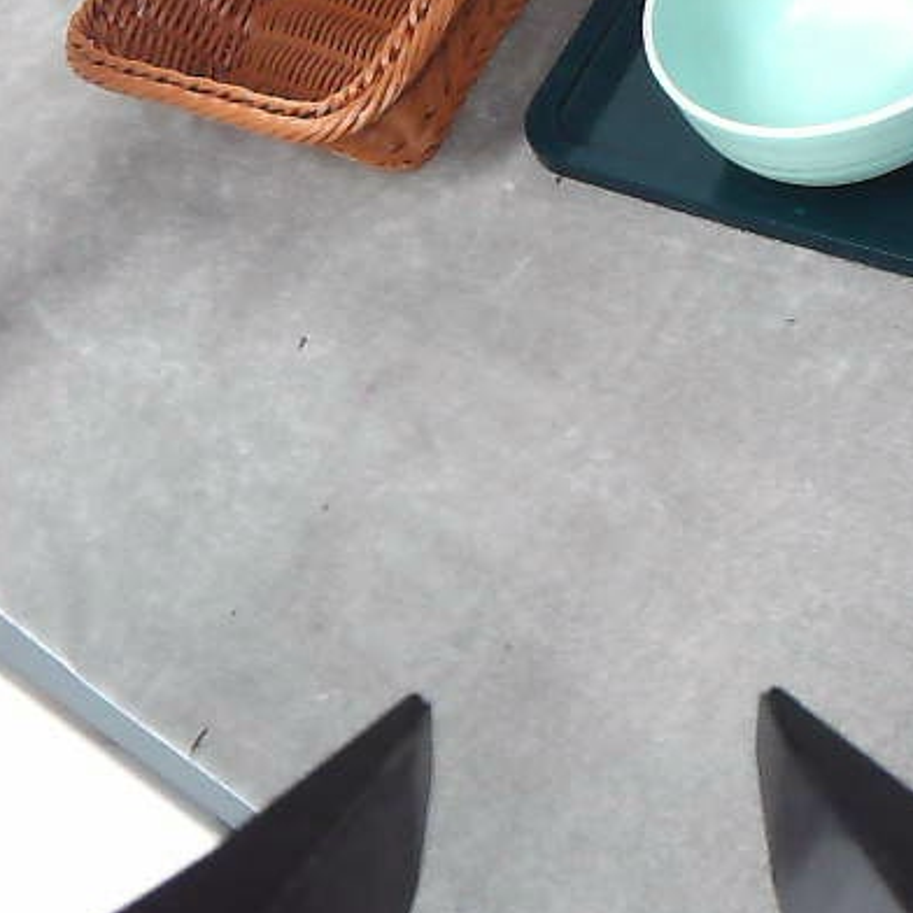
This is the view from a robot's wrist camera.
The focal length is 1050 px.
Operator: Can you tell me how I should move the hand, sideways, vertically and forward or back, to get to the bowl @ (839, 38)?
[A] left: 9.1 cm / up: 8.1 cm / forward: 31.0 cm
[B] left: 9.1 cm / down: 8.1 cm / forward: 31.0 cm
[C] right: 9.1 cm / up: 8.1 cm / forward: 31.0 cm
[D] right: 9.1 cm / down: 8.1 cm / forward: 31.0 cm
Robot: [C] right: 9.1 cm / up: 8.1 cm / forward: 31.0 cm
